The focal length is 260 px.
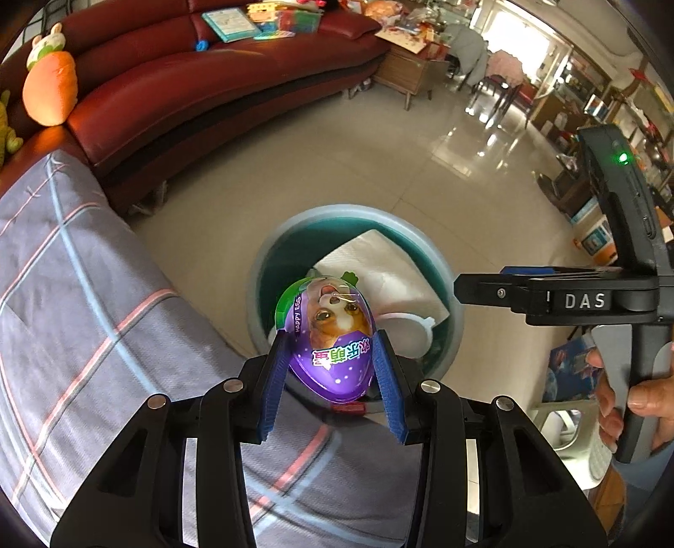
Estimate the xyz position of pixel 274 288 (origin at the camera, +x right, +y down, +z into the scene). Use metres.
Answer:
(-0.060, 0.016, 0.287)

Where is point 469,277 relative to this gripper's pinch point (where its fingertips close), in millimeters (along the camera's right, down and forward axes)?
(88, -33, 12)

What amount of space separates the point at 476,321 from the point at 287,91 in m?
1.139

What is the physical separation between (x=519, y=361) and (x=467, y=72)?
3176mm

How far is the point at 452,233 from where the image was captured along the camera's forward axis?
95.1 centimetres

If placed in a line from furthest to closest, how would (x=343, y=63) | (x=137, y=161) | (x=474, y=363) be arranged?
1. (x=343, y=63)
2. (x=474, y=363)
3. (x=137, y=161)

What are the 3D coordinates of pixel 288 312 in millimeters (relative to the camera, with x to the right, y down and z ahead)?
(-20, 19, 127)

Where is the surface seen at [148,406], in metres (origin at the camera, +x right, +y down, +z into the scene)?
(-0.055, 0.040, 0.056)

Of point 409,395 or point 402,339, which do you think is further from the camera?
point 402,339

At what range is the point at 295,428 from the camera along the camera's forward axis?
5.35 inches

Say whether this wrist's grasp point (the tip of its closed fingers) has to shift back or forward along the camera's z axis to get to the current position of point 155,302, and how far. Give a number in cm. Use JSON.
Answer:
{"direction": "forward", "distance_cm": 2.3}

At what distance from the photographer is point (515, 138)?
6.759ft

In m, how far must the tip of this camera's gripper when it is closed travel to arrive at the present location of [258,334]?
0.108

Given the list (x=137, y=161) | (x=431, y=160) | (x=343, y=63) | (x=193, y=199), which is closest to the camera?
(x=137, y=161)

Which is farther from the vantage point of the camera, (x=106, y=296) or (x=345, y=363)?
(x=106, y=296)

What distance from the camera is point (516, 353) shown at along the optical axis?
2.389 ft

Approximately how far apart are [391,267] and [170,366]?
0.220 m

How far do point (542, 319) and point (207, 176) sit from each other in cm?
103.2

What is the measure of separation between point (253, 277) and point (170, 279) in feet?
1.881

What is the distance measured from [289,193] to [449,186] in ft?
2.563

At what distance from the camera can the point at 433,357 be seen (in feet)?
0.794

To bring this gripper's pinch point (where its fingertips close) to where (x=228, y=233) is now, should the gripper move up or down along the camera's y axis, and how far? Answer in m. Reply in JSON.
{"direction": "up", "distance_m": 0.164}

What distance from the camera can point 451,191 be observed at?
110.0cm

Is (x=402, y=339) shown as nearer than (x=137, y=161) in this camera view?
Yes

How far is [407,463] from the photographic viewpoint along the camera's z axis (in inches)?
5.70

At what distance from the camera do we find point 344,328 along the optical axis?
0.116 metres

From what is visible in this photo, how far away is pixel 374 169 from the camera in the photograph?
3.455ft
